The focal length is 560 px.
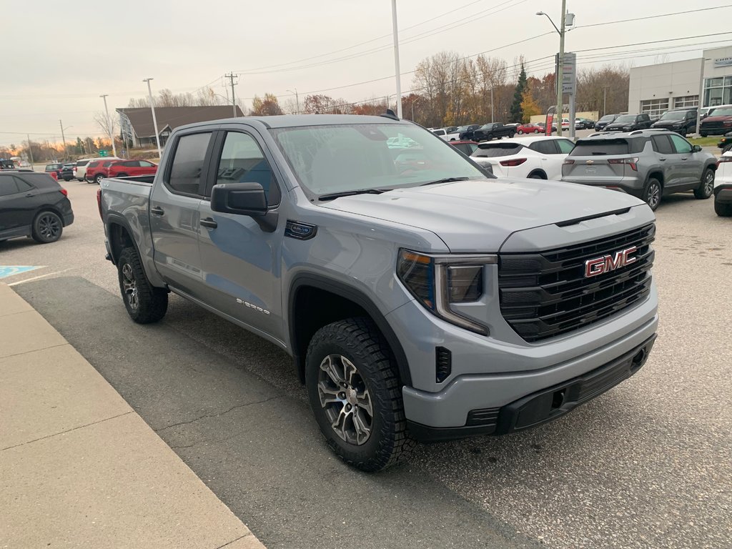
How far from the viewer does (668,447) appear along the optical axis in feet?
10.5

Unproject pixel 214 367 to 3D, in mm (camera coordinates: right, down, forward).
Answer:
(-1280, 780, 4762)

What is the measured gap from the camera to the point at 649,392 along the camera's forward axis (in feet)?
12.8

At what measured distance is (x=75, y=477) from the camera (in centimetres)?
310

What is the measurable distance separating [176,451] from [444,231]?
214 centimetres

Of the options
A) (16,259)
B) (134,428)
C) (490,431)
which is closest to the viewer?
(490,431)

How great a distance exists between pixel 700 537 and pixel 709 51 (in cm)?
7253

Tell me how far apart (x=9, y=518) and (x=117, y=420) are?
1.03 meters

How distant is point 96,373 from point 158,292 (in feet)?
4.17

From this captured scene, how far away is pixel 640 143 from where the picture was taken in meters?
11.5

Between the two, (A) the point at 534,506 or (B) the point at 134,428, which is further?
(B) the point at 134,428

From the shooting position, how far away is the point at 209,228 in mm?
4074

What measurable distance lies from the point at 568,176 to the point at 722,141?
22.8 feet

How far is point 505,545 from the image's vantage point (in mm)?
2492

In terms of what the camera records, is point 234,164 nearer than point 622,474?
No

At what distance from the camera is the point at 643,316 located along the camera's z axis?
310cm

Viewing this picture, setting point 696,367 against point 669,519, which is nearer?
point 669,519

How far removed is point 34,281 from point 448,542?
820 cm

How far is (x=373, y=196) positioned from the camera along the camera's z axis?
10.8 ft

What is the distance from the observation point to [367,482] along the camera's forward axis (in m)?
3.02

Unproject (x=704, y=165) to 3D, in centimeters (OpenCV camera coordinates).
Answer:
(772, -249, 1289)

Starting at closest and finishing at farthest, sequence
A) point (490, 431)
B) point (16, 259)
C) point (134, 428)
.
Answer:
point (490, 431), point (134, 428), point (16, 259)

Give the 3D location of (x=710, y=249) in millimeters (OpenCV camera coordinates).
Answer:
(4989, -368, 8188)
